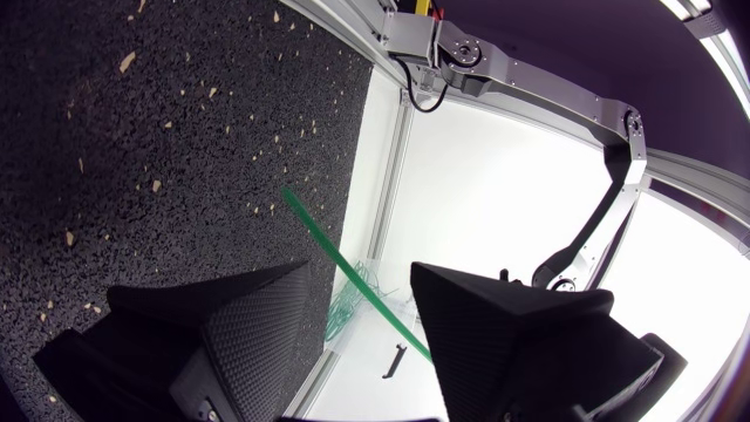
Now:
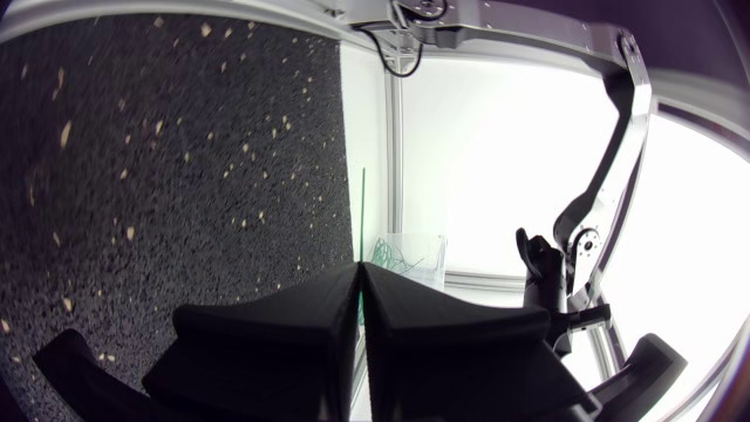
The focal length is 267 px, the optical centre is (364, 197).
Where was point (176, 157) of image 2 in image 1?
[218, 127]
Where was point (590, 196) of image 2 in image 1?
[572, 251]
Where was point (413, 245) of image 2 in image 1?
[389, 274]
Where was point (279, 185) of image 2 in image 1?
[293, 184]
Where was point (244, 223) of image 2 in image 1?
[256, 210]
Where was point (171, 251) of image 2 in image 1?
[188, 216]
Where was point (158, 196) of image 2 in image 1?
[192, 158]
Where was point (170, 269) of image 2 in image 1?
[181, 234]
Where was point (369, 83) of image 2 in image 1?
[384, 112]
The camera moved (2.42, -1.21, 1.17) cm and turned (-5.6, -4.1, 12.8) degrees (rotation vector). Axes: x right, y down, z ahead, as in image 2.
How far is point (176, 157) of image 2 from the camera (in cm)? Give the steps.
Same point in image 1: (218, 127)
Lens distortion: too large to triangulate
Estimated depth ≈ 12.1 cm
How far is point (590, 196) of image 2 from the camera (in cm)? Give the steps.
Same point in image 1: (572, 251)
Lens distortion: too large to triangulate
Estimated depth ≈ 24.7 cm
